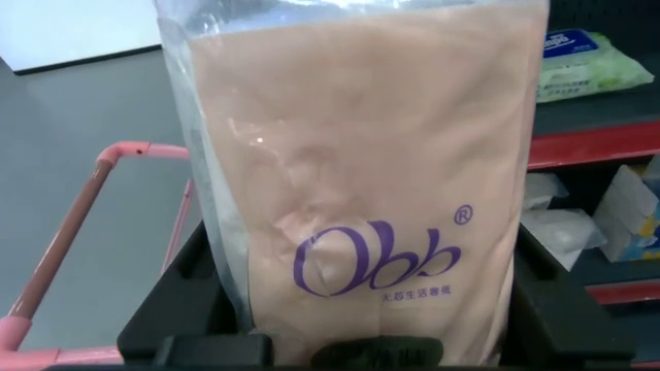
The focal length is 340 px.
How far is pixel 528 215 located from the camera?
0.635 meters

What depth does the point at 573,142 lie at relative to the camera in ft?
1.291

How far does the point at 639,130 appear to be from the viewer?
15.23 inches

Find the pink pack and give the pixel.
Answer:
(360, 155)

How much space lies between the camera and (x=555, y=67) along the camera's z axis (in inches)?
15.97
